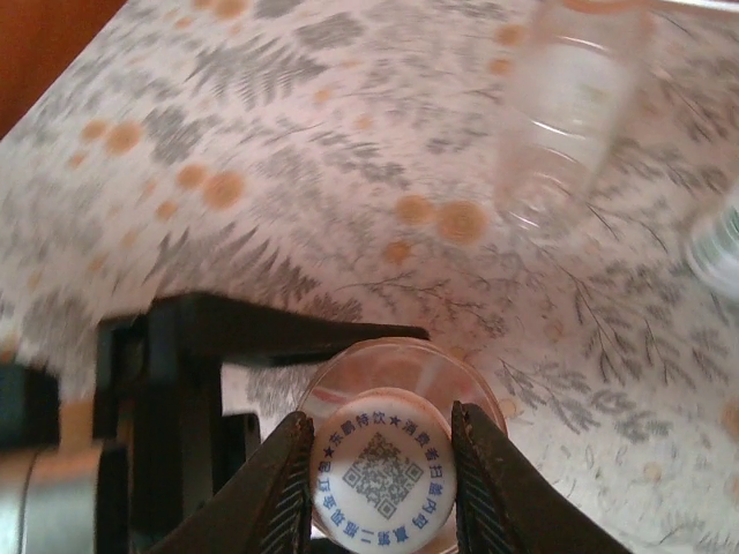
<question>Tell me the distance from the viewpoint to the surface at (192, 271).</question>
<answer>Approx. 0.380m.</answer>
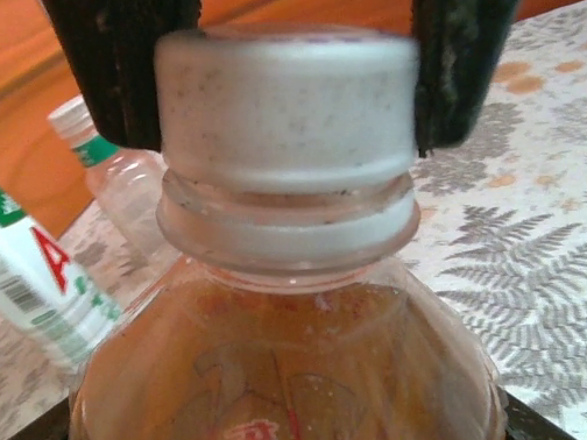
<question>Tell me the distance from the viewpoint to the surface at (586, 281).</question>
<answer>Approx. 0.236m.</answer>
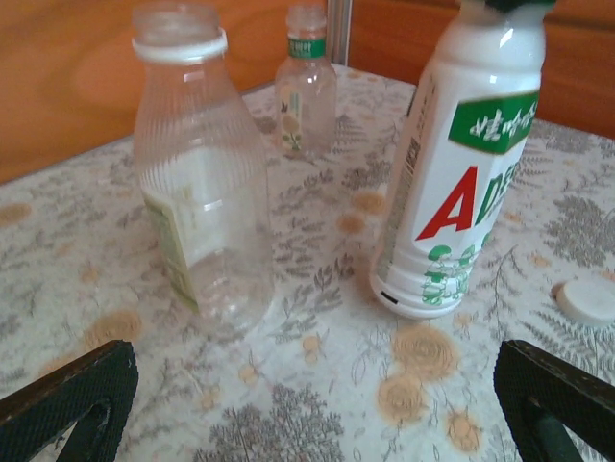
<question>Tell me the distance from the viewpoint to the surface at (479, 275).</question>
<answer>Approx. 0.315m.</answer>
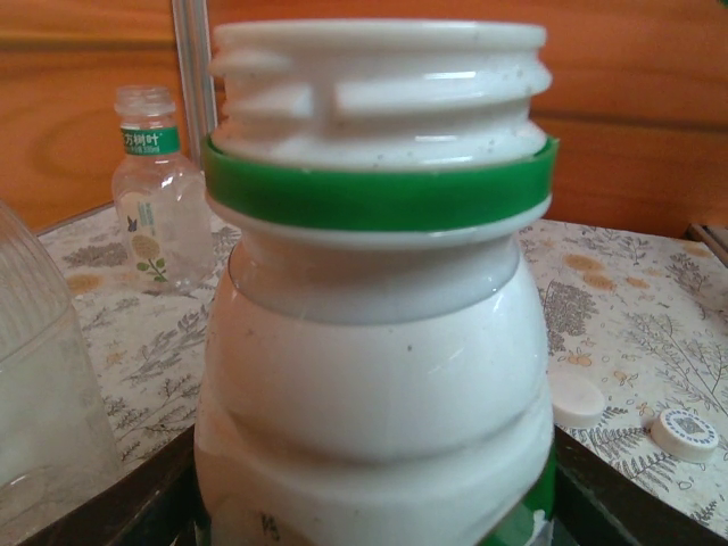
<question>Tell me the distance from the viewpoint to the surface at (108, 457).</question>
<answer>Approx. 0.173m.</answer>
